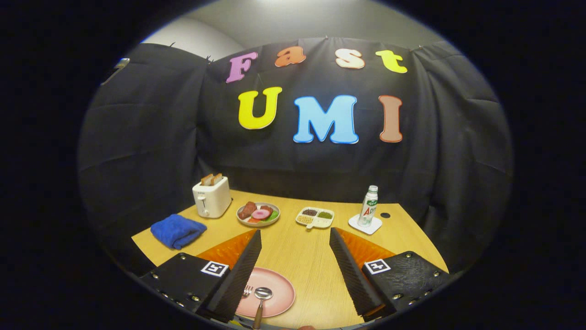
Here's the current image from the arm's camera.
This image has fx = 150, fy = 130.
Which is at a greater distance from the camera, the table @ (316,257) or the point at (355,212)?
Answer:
The point at (355,212)
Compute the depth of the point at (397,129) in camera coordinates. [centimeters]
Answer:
Approximately 67.9 cm
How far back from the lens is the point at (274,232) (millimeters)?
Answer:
Approximately 527 mm
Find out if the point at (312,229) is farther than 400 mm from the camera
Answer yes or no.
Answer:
Yes
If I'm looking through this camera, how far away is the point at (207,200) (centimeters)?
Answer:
Approximately 54.7 cm
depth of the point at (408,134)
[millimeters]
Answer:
Approximately 664 mm
